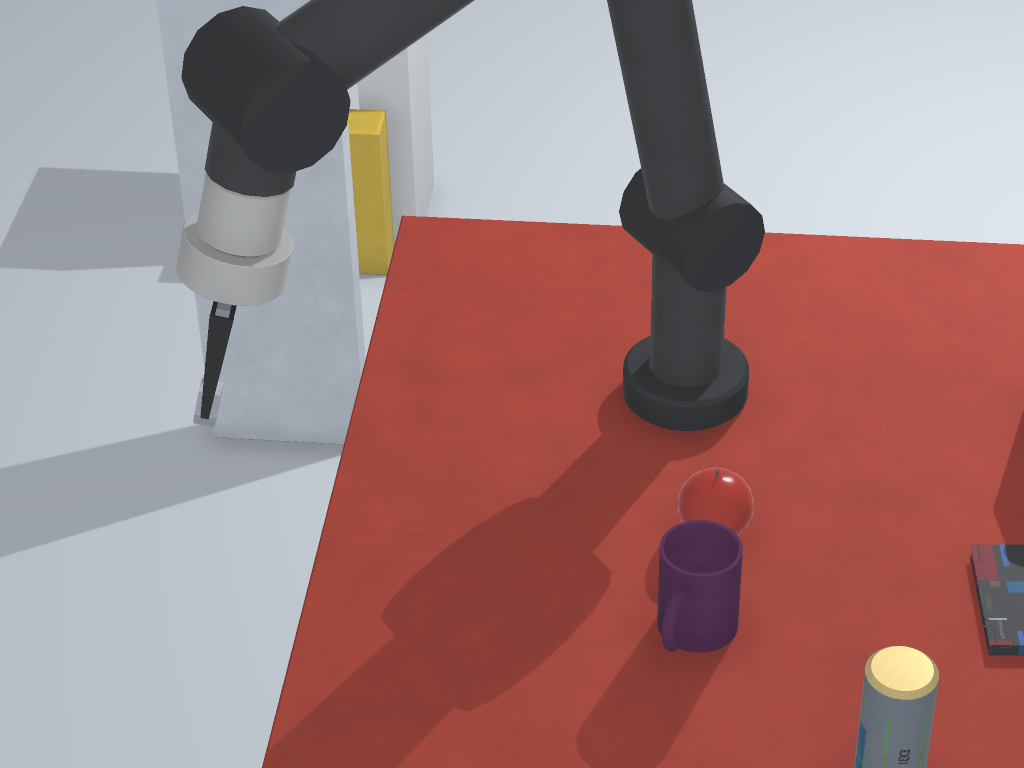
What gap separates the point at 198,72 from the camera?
164.5cm

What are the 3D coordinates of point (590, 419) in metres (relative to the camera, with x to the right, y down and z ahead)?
(0.072, 0.032, 2.094)

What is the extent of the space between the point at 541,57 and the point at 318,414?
1.032m

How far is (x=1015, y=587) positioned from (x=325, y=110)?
0.709 metres

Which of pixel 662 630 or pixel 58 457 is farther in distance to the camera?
pixel 58 457

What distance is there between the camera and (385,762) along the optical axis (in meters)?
1.775

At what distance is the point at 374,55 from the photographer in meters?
1.655

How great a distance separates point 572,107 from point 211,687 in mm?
1344

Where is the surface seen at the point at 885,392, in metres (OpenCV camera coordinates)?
(0.344, 0.008, 2.116)

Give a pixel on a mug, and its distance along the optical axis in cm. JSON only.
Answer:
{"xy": [699, 586], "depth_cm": 181.4}

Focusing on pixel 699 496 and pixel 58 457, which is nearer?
pixel 699 496

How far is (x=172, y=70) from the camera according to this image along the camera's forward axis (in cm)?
269.3

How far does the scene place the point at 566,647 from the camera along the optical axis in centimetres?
186.8

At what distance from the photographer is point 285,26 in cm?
164.2

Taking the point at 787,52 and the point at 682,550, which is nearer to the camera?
the point at 682,550

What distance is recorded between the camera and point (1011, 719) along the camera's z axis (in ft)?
5.898

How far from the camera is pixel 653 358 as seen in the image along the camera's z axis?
2079 millimetres

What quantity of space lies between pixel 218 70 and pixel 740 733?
649 millimetres
